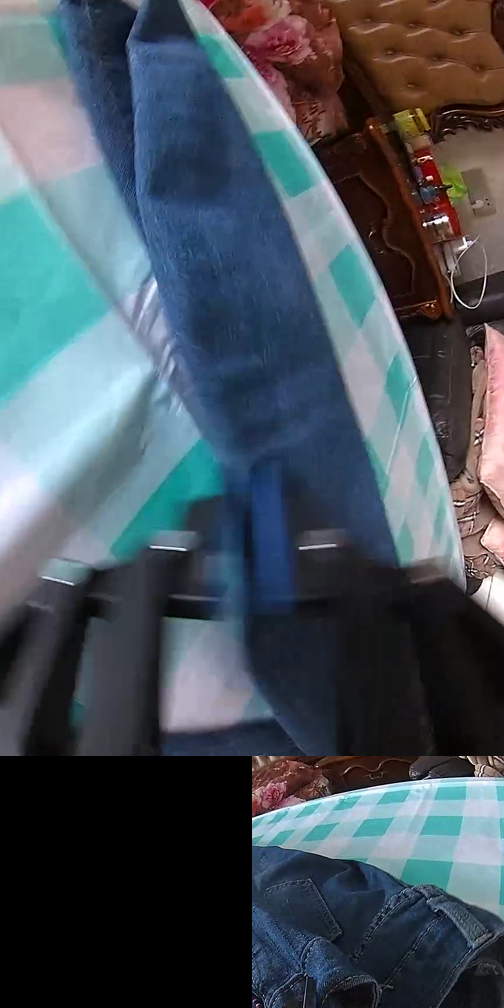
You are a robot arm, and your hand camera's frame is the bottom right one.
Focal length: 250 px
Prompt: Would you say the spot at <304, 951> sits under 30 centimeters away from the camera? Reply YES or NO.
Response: YES

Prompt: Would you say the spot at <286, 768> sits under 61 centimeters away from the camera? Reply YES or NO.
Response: NO

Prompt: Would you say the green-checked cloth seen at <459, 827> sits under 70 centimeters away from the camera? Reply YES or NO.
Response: YES

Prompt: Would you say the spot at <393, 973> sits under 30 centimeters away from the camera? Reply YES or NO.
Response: YES

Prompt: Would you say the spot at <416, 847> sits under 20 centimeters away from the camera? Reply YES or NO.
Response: NO

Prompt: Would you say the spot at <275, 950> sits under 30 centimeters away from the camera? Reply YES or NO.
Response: YES

